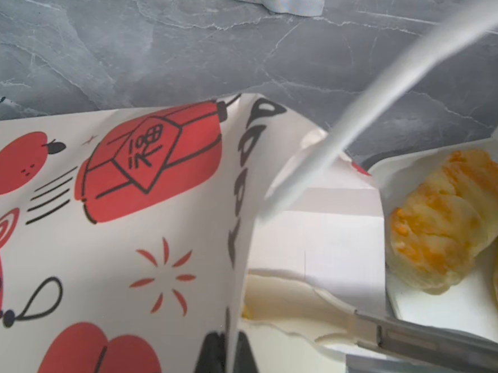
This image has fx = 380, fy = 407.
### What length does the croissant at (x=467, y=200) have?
approximately 108mm

